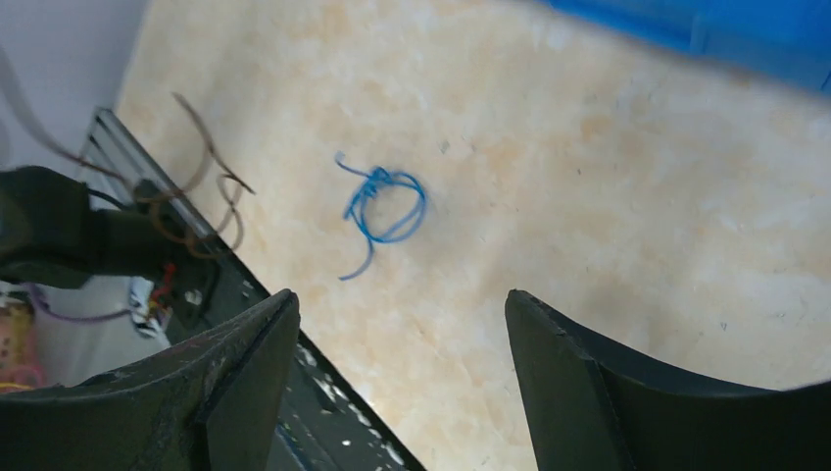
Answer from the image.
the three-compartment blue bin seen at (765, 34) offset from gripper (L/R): right: 4 inches
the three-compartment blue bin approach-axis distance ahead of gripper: 2 inches
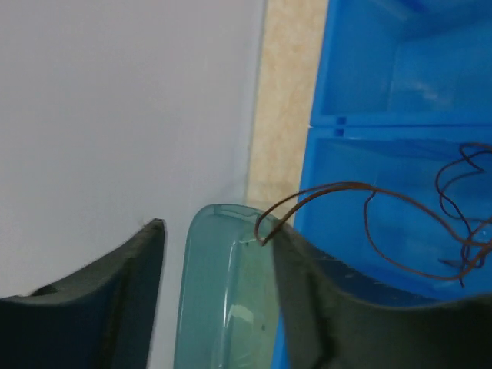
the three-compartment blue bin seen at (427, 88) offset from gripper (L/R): right: 8 inches
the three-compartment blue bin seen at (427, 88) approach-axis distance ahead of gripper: 8 inches
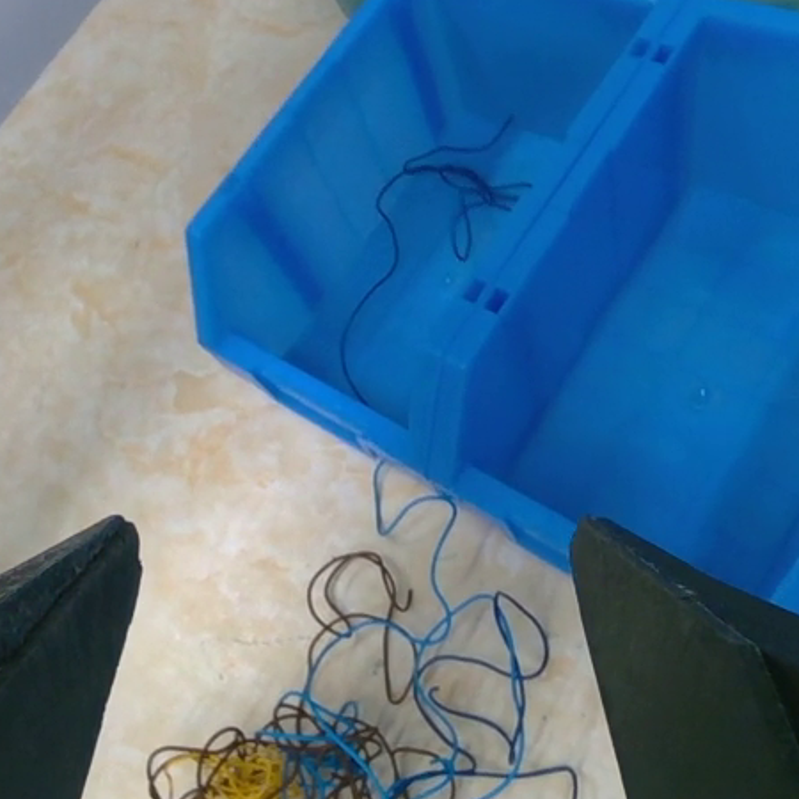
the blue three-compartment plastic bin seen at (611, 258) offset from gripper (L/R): right: 5 inches
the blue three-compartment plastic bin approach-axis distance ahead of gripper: 9 inches
